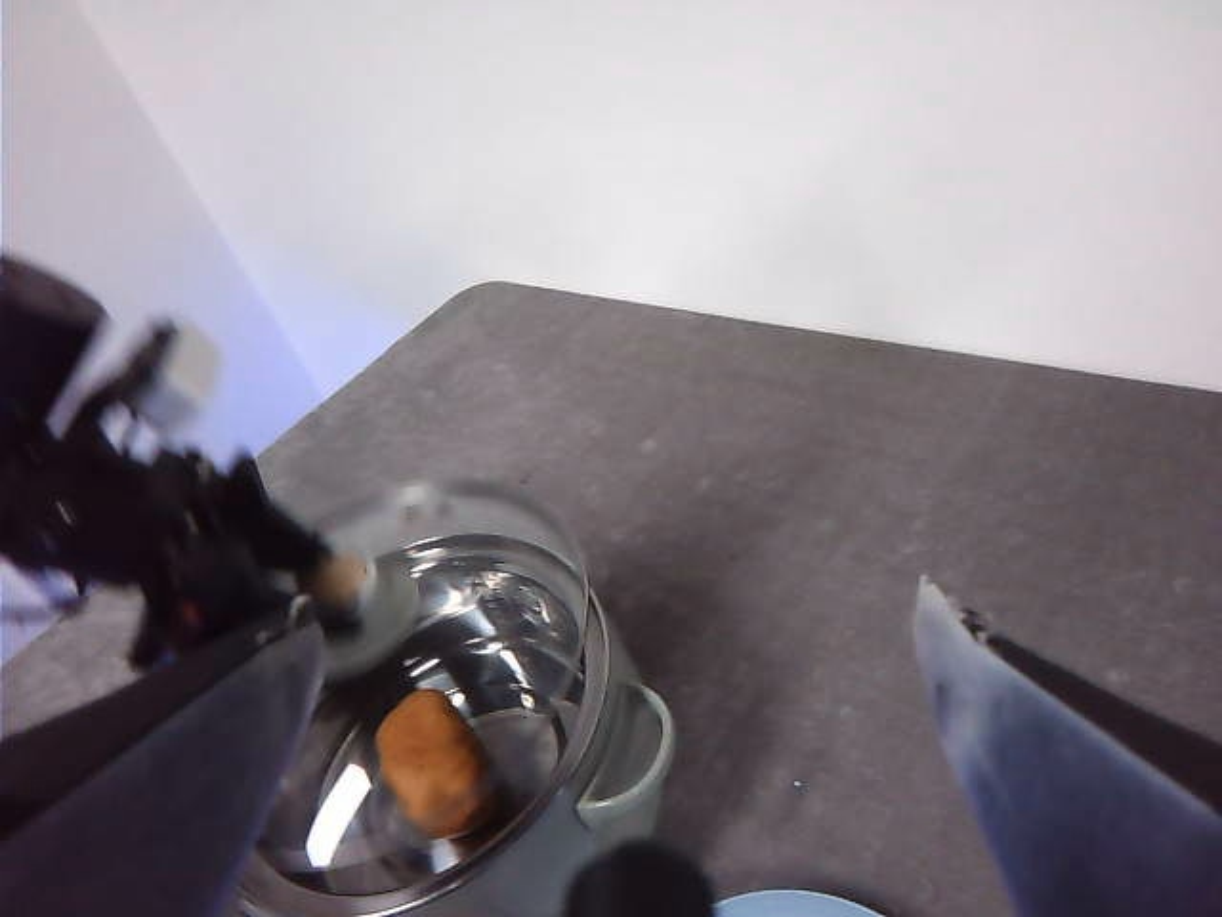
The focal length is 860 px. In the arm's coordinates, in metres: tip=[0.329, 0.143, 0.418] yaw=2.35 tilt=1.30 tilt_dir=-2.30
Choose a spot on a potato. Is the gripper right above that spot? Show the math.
Potato: at (430, 763)
Spot straight below the gripper: (693, 857)
Error right in the image ~ -0.166 m
Error up in the image ~ 0.181 m
Image right, in the arm's axes = (cos(yaw), sin(yaw)) = (cos(2.35), sin(2.35)) = (-0.703, 0.711)
Image up, in the arm's axes = (-sin(yaw), cos(yaw)) = (-0.711, -0.703)
Move = error right * image right + error up * image up = -0.166 * (-0.703, 0.711) + 0.181 * (-0.711, -0.703) = (-0.012, -0.245) m
Target = tip + move = (0.329, 0.143) + (-0.012, -0.245) = (0.317, -0.102) m
Length of the move = sqrt((-0.012)**2 + (-0.245)**2) = 0.245 m
Lined up (within 0.02 m)? 0.245 >= 0.02, so no
